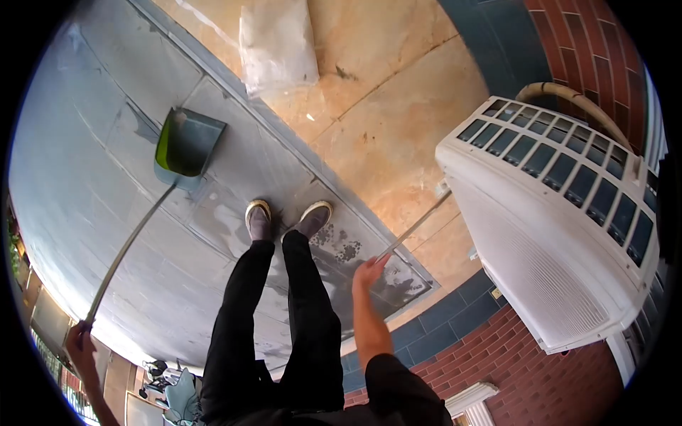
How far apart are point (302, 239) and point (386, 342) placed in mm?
501

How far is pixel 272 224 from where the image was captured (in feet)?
2.873

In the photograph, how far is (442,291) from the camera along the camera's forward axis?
4.818 ft

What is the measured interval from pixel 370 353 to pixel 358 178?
620mm

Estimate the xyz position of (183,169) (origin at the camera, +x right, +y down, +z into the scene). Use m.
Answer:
(-0.599, -0.150, 0.648)

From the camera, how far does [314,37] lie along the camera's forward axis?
54.0 cm

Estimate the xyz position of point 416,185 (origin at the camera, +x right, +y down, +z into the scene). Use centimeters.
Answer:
(32.0, -10.4, 90.4)

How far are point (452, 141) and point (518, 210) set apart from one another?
275 mm

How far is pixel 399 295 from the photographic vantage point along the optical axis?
1383 millimetres

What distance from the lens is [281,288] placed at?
1.119 m

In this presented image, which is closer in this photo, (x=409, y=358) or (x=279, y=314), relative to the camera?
(x=279, y=314)

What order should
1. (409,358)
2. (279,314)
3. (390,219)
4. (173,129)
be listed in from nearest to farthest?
(173,129), (390,219), (279,314), (409,358)

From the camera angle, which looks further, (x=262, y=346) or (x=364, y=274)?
(x=262, y=346)

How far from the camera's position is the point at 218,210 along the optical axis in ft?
2.663

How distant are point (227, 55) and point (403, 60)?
1.965 ft

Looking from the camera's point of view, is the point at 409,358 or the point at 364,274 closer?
the point at 364,274

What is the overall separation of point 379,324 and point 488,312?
1307 millimetres

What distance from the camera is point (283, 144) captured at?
2.402ft

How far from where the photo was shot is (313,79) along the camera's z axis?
594 mm

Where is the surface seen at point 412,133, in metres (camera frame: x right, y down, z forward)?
(0.274, -0.294, 0.785)

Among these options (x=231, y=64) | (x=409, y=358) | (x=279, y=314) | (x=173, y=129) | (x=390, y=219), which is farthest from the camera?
(x=409, y=358)

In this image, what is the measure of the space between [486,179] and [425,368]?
1477 millimetres

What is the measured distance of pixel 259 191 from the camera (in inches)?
31.83
